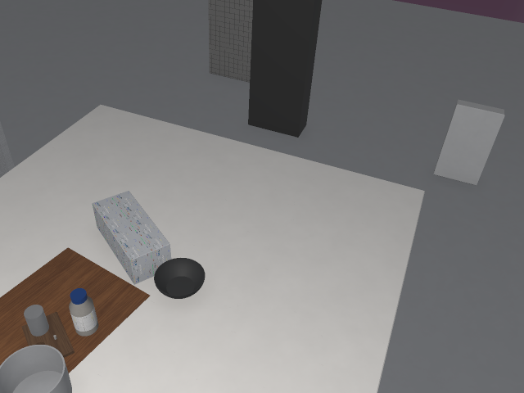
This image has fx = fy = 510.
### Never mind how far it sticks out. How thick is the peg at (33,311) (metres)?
Roughly 0.035m.

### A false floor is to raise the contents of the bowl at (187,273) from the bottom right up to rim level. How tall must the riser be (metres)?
Roughly 0.035m.

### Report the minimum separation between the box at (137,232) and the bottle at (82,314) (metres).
Roughly 0.114m.

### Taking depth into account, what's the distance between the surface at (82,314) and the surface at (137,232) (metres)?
Roughly 0.234m.

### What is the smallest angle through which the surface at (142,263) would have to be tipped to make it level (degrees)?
Roughly 90 degrees.

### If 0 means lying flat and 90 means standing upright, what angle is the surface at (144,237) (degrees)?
Roughly 0 degrees.

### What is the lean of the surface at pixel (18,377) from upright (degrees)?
Roughly 4 degrees.

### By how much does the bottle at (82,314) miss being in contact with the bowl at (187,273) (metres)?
Roughly 0.132m.

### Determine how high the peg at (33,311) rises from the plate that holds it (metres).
Roughly 0.055m.

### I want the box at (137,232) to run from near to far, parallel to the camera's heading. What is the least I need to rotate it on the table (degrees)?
Roughly 38 degrees.

